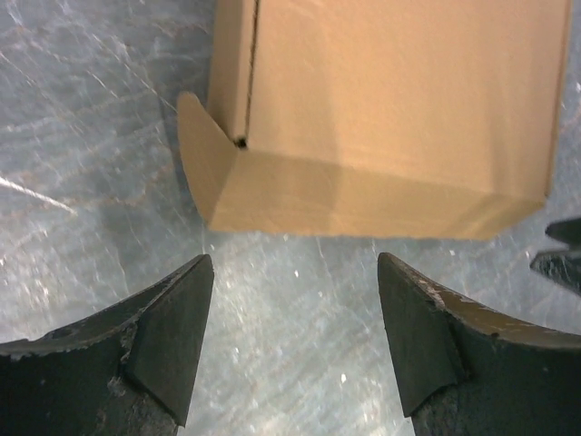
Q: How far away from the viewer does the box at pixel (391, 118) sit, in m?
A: 0.192m
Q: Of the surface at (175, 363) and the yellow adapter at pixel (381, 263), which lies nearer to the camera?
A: Not in this picture
